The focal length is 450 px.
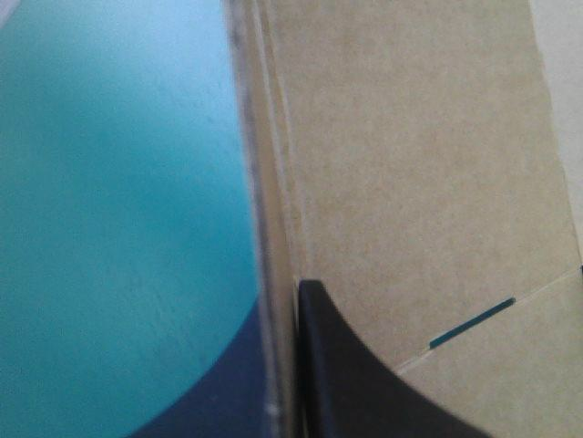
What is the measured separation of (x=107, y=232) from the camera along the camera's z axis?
14.92 inches

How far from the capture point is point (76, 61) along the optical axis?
421mm

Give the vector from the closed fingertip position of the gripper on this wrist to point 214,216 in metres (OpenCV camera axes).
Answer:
(-0.058, -0.016, 0.229)

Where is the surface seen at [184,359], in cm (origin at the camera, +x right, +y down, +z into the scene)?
(-7.7, 12.1, 33.7)

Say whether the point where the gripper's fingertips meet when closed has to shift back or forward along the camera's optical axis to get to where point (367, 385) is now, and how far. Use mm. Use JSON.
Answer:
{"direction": "back", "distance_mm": 49}

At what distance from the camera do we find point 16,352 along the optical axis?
1.275 ft

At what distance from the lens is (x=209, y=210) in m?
0.351

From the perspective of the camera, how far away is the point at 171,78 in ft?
1.262

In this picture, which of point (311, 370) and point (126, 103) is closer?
point (311, 370)

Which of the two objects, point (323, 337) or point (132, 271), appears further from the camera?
point (132, 271)

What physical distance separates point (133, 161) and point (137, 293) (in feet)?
0.358

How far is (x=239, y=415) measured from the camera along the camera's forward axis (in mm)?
63

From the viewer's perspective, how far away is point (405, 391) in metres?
0.068

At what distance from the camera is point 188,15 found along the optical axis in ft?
1.280

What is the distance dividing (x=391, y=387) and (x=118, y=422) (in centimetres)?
34.2

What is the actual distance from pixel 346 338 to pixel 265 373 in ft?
0.062

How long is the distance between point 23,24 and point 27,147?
13.0 cm

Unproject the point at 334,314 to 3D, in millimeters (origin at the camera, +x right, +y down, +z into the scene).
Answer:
(10, 25, 97)

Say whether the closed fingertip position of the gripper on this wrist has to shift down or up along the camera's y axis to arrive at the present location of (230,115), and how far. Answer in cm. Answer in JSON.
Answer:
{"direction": "up", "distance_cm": 9.7}

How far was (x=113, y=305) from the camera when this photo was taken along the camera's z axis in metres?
0.365

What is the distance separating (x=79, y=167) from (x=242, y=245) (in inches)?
6.82

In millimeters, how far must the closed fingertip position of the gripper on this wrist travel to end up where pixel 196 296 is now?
238

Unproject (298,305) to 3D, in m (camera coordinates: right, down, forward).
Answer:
(0.002, 0.025, 0.105)

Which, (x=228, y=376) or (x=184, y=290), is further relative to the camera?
(x=184, y=290)

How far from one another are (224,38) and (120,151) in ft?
0.428
